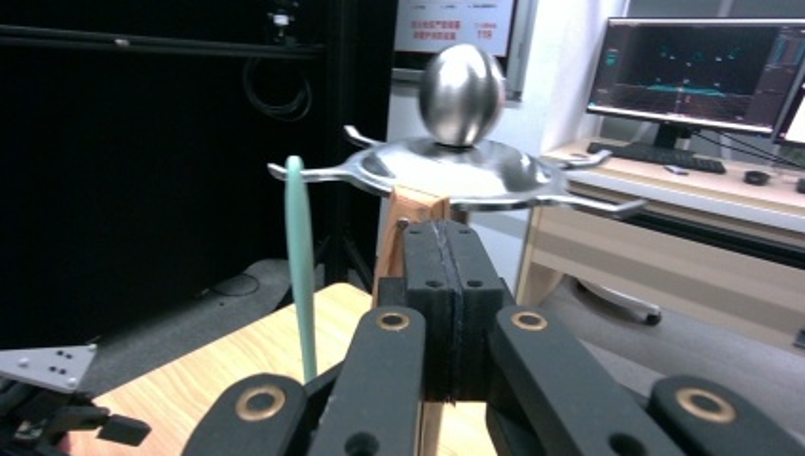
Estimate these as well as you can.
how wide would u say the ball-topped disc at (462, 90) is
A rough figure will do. 3 cm.
